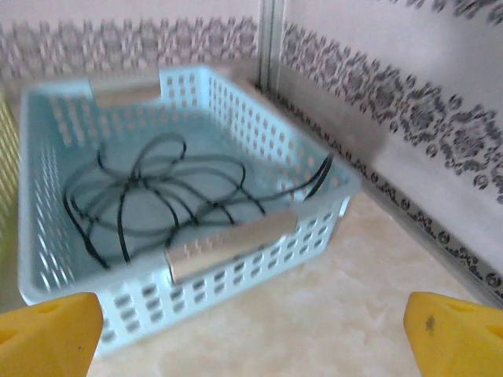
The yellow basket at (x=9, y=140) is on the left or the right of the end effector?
left
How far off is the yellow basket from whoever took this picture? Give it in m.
0.331 m
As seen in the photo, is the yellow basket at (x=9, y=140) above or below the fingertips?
above
